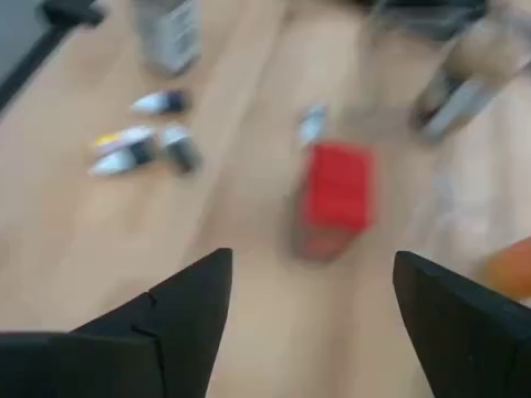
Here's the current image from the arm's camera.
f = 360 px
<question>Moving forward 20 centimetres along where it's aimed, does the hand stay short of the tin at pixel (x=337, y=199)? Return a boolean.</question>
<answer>false</answer>
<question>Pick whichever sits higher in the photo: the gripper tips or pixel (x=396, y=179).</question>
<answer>pixel (x=396, y=179)</answer>
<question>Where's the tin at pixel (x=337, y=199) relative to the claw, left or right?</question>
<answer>right</answer>
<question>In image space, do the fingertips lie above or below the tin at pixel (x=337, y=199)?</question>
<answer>below</answer>
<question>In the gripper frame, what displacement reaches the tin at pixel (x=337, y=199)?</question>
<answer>right by 2.3 centimetres, then down by 2.7 centimetres, then forward by 12.7 centimetres</answer>
